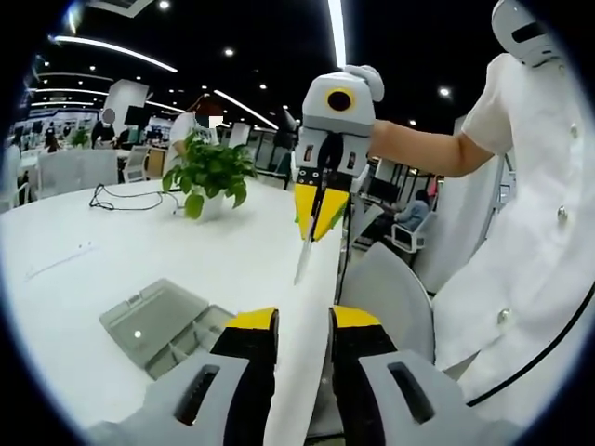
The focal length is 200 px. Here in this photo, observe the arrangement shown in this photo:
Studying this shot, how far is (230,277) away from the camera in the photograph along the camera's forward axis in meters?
0.413

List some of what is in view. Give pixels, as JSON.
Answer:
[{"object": "divider", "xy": [304, 261]}]

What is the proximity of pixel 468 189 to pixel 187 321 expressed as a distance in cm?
245.5

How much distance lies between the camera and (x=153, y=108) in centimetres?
350.6

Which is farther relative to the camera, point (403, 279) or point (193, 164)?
point (193, 164)

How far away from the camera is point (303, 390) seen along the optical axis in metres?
0.199

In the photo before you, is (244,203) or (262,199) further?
(262,199)

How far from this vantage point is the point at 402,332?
229mm

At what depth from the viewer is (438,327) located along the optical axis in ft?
0.508

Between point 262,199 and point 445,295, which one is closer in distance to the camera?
point 445,295

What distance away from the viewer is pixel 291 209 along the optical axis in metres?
1.217

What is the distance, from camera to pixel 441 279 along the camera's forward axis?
66.71 inches

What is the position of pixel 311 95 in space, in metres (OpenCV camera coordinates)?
(0.010, -0.125, 0.164)

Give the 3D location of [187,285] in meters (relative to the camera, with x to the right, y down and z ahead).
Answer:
(-0.232, 0.129, 0.334)

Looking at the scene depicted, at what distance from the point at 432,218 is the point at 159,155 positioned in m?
5.383

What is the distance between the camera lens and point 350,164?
183 mm

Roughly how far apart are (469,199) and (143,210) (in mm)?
2555

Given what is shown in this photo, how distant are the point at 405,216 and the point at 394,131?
7.604ft
